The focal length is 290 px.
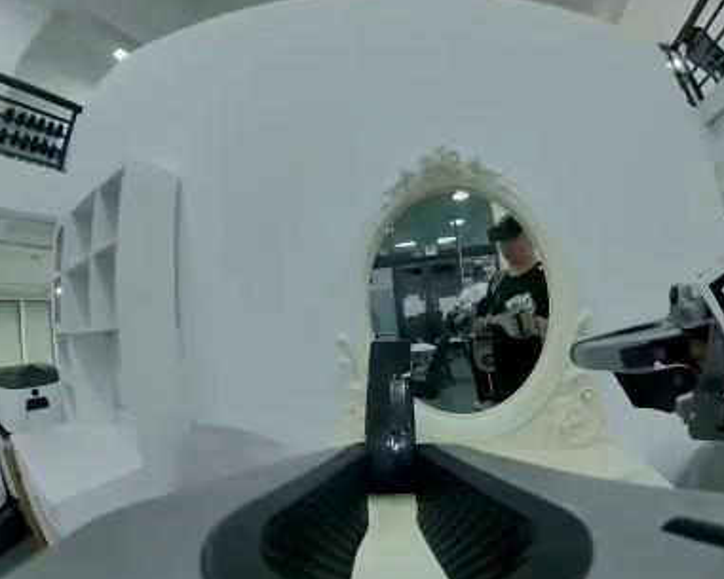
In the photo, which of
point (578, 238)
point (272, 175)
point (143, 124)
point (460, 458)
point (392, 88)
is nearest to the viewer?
point (460, 458)

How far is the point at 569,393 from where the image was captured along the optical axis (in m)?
0.535

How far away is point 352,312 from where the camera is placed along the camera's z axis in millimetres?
716

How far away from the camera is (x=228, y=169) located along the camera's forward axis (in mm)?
1019

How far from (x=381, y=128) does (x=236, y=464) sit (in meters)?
1.116

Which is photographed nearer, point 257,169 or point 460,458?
point 460,458

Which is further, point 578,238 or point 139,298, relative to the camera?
point 139,298

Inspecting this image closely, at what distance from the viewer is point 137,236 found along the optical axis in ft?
3.126

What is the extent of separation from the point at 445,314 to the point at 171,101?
5.705 ft

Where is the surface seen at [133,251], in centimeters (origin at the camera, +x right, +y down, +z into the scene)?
(-85.7, -15.2, 93.3)

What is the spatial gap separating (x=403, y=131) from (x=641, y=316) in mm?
773

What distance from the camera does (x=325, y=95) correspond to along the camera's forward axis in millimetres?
856

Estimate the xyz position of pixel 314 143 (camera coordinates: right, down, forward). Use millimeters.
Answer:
(-152, -461, 853)

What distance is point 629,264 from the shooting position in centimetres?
52.1

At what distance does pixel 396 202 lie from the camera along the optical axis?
0.693m

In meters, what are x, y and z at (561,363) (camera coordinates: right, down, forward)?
(0.447, 0.163, 0.543)

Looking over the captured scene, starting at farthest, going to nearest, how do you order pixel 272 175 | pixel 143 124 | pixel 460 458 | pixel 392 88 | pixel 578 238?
pixel 143 124 > pixel 272 175 > pixel 392 88 > pixel 578 238 > pixel 460 458

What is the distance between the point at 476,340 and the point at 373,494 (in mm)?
621

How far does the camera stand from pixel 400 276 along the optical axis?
0.720 meters

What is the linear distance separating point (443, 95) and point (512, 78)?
7.95 inches

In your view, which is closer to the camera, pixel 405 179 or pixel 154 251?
pixel 405 179

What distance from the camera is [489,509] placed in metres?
0.058

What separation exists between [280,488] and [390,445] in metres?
0.048
